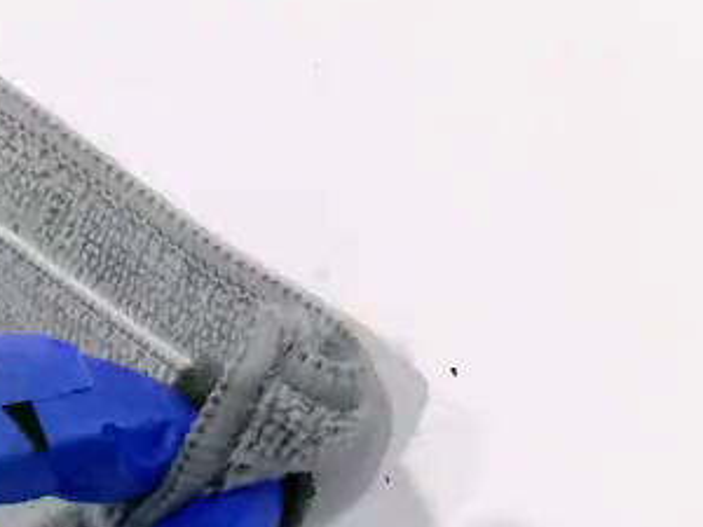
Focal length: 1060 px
### Depth estimate for the point at [181, 132], please.
Seen from the camera, the point at [181, 132] lies at a depth of 15.3 centimeters.

### Tell me how far into the scene the point at [533, 90] sits, measured from the camera.
The point at [533, 90] has a depth from the camera of 14.2 centimeters.

### The point at [376, 24] is less than 30 centimeters from camera, true? Answer yes or no.
Yes.

### how far is it the point at [376, 24] to the point at [181, 132]
The distance from the point at [376, 24] to the point at [181, 132] is 3.1 centimeters.

